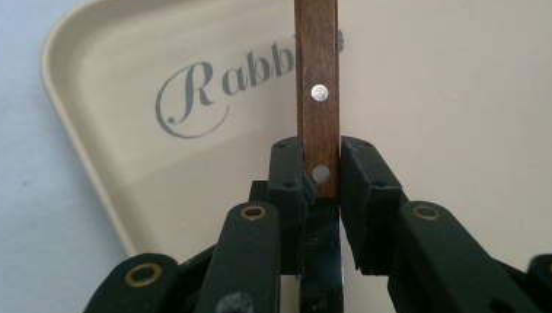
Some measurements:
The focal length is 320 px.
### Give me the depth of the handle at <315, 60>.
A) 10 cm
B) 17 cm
A

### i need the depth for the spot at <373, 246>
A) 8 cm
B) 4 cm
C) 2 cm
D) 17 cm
A

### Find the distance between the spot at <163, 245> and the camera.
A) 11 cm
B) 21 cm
A

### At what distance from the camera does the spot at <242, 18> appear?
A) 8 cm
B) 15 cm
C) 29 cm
B

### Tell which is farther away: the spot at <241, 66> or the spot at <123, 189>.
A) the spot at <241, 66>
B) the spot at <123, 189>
A

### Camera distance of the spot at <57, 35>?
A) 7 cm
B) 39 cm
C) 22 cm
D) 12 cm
D

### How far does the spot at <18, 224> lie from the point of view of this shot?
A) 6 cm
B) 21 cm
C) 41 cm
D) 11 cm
D

